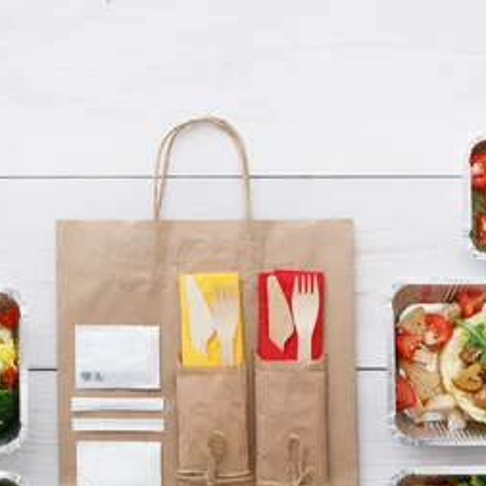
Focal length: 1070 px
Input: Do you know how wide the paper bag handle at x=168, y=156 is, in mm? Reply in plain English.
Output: Roughly 88 mm.
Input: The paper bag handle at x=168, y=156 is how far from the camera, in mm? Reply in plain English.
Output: 1032 mm or so.
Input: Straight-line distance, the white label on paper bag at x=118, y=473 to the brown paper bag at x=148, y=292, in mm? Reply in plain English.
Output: Best guess: 174 mm.
